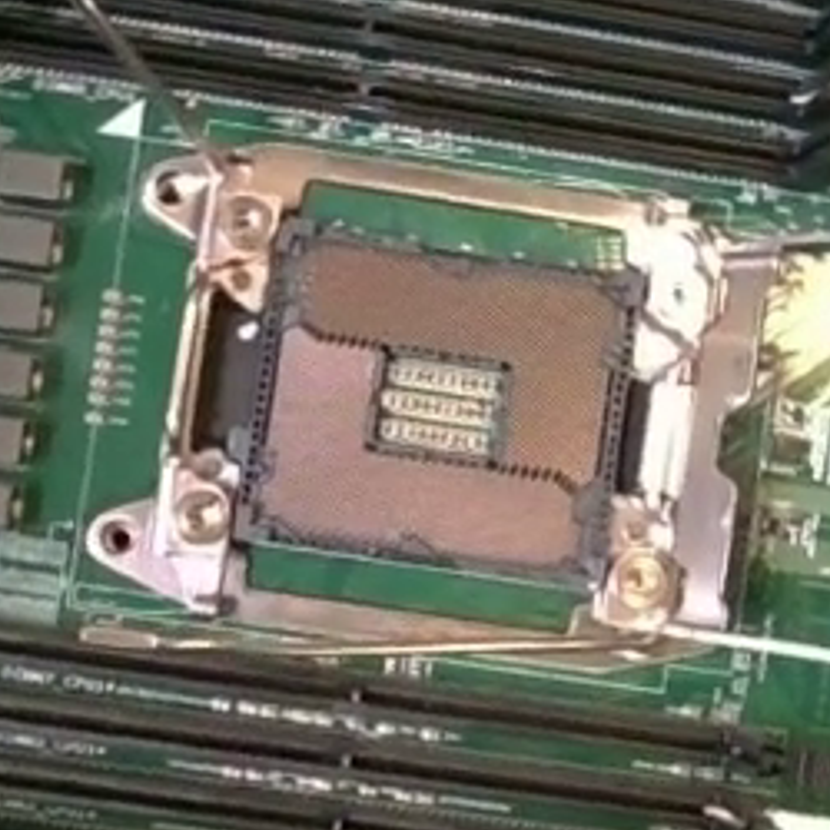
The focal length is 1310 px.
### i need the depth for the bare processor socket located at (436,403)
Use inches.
8 inches.

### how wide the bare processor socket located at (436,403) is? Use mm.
57 millimetres.

